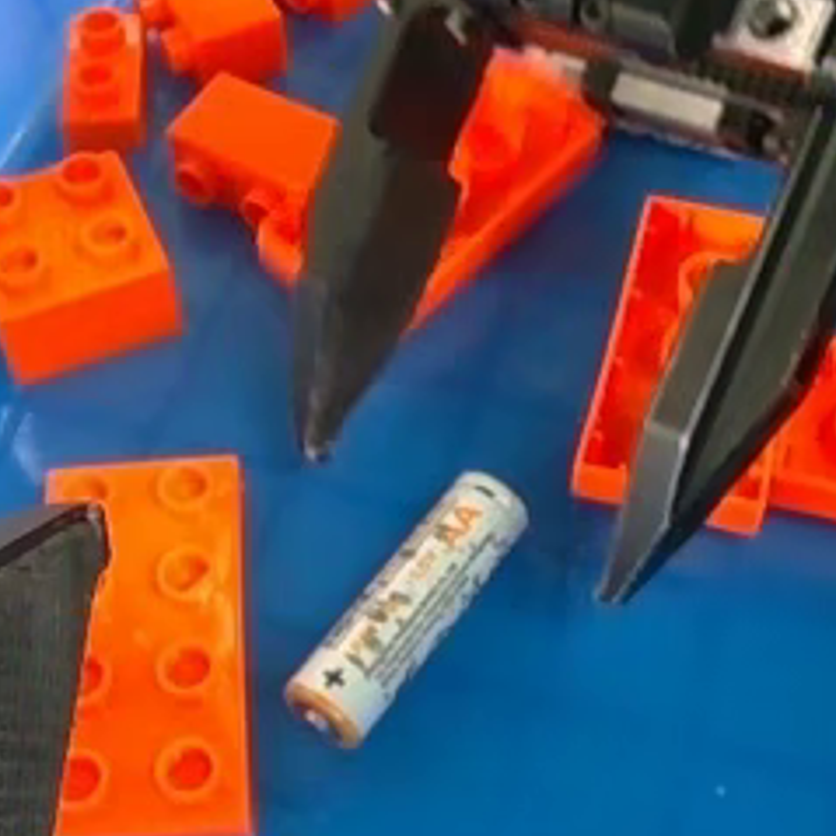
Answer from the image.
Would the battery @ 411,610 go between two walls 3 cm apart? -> yes
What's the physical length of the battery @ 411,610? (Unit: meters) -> 0.045 m
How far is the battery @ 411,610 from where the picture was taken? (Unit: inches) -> 7.7 in
